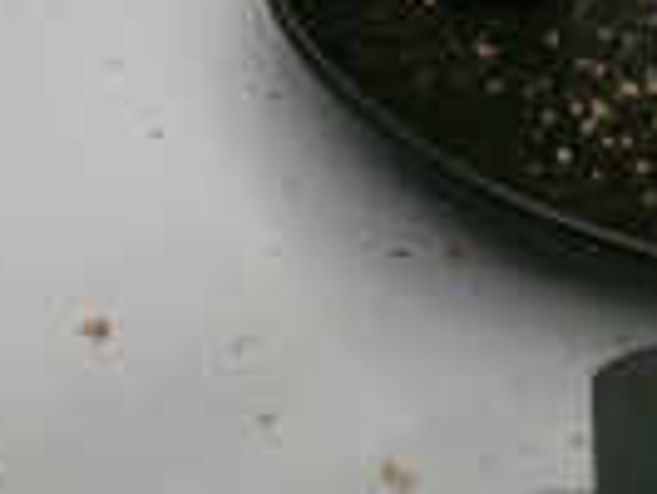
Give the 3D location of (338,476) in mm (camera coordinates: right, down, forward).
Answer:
(2, 33, 157)

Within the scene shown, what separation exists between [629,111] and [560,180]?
0.034 m

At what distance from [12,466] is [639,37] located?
0.465 ft

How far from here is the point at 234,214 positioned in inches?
7.78

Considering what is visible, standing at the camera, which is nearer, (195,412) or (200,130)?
(195,412)

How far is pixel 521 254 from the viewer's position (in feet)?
0.615

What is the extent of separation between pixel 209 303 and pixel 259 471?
0.034m

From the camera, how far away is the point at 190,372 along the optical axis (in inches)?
6.81

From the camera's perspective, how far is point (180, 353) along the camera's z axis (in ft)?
0.576

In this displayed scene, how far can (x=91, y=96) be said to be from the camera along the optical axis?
0.222m

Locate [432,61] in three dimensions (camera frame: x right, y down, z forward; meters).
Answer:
(0.019, -0.033, 0.200)

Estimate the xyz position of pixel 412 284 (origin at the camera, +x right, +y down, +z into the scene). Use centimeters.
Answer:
(1.4, 0.6, 18.4)

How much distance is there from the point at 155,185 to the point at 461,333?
0.063 meters

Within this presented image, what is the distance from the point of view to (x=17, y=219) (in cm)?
19.8

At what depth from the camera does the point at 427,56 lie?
0.202m

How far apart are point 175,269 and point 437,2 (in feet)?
0.250

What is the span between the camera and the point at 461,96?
192 mm

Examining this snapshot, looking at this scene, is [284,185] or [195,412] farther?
[284,185]

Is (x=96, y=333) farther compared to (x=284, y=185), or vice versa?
(x=284, y=185)

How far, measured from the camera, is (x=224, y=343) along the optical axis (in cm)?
17.6

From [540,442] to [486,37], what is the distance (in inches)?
3.50
